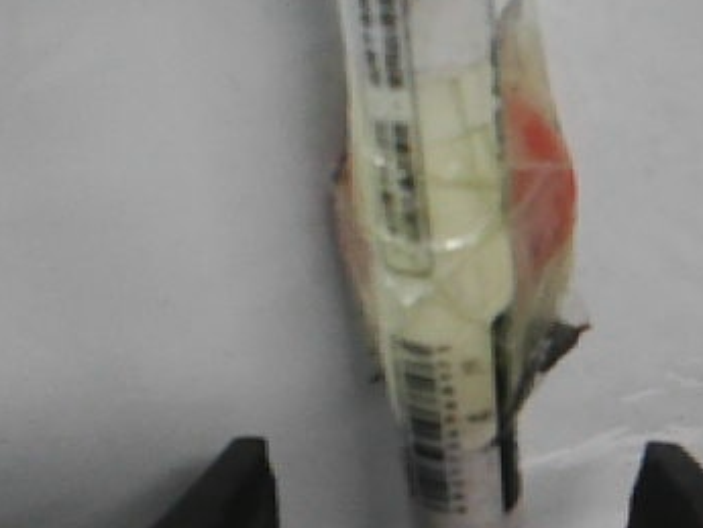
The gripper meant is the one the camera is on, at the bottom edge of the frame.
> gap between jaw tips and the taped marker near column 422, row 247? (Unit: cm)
About 4.3 centimetres.
